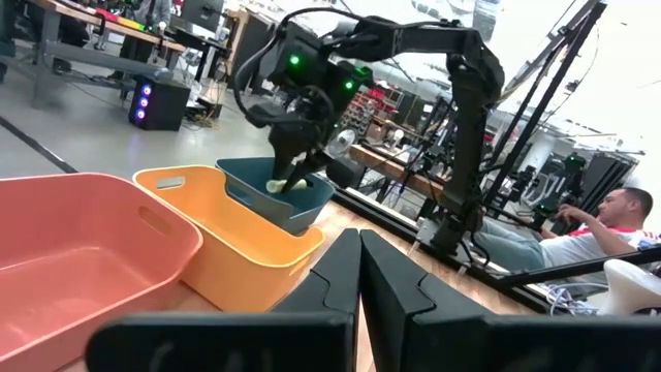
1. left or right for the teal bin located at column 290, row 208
left
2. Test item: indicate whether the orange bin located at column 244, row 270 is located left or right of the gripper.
left
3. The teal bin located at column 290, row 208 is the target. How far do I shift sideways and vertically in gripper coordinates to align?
0.069 metres left; 0.126 metres down
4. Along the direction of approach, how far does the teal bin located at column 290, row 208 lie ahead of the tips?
roughly 0.328 metres
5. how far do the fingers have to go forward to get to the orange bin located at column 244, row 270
roughly 0.165 metres
